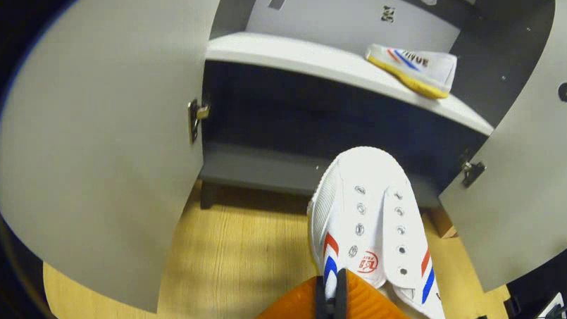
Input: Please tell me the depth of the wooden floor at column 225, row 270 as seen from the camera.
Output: Estimated at 0.373 meters.
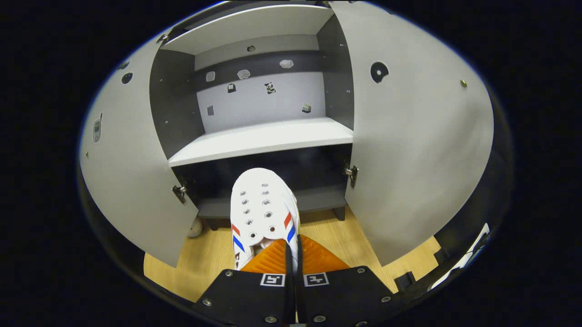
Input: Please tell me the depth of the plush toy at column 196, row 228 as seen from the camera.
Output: Estimated at 0.386 meters.
